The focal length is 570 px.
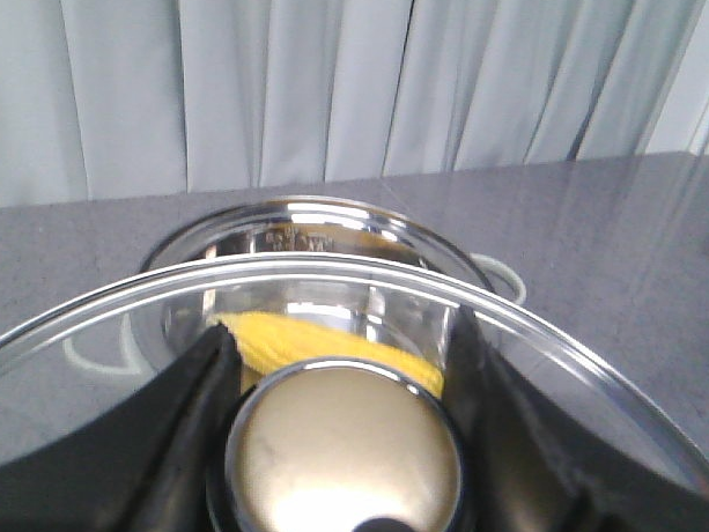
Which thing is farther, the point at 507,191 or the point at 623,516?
the point at 507,191

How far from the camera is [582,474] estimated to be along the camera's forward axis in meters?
0.072

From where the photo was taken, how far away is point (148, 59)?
2.013ft

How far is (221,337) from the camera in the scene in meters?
0.110

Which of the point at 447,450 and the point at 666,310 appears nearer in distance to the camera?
the point at 447,450

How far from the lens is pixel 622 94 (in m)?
0.941

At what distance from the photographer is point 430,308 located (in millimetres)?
202

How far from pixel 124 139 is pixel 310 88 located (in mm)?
233

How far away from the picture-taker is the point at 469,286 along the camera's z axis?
196mm

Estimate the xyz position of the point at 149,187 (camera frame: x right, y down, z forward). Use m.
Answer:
(-0.253, -0.097, 0.701)

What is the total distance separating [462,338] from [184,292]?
10.3 cm

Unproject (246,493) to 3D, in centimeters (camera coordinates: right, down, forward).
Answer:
(-1.6, 3.4, 8.7)

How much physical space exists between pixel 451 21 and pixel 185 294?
2.201ft

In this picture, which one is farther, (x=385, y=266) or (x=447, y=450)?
(x=385, y=266)

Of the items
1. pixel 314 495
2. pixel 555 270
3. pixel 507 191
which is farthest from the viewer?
pixel 507 191

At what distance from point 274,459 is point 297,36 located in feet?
2.140

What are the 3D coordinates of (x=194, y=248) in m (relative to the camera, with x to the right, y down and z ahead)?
(-0.113, -0.013, 0.402)

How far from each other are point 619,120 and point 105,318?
100.0 centimetres

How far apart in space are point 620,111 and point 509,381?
101.1 centimetres

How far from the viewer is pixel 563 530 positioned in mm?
72

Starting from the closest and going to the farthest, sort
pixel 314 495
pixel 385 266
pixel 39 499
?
pixel 39 499 < pixel 314 495 < pixel 385 266

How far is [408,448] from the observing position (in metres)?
0.095

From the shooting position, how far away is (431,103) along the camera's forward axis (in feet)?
2.643
